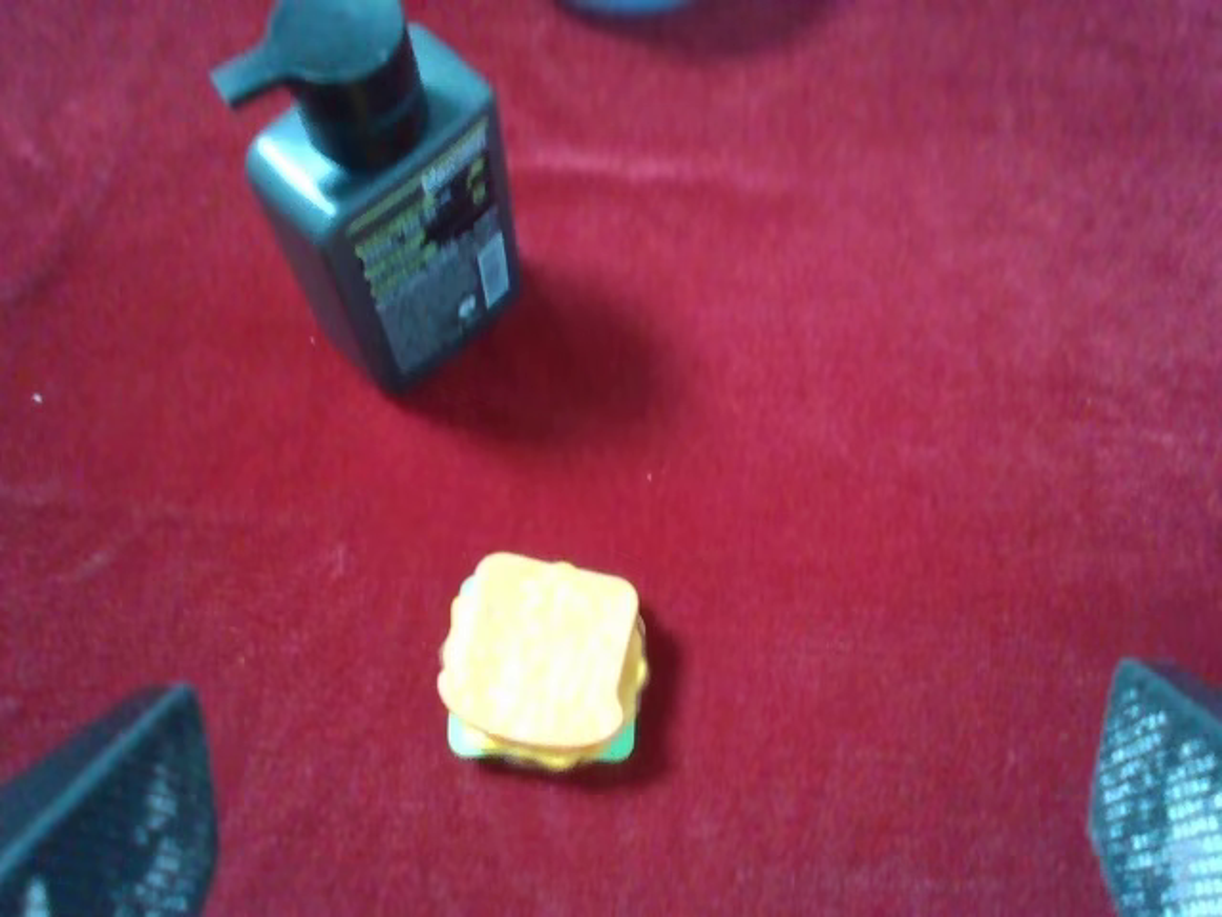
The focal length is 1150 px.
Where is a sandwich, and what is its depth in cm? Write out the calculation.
Position in the image: (545, 669)
Edges: (444, 649), (646, 678)
Span in the image = sqrt((646 - 444)^2 + (678 - 649)^2) = 204 px
Actual span: about 5.8 cm
Distance = focal length * actual span / span in the image = 1150 * 5.8 / 204 = 32.7 cm
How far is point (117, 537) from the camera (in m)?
0.366
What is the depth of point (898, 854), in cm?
32.9
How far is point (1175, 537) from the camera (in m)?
0.364
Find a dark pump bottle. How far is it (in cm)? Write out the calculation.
Position in the image: (379, 176)
Edges: (274, 228), (498, 116)
Span in the image = sqrt((498 - 274)^2 + (228 - 116)^2) = 250 px
Actual span: about 6.7 cm
Distance = focal length * actual span / span in the image = 1150 * 6.7 / 250 = 30.8 cm
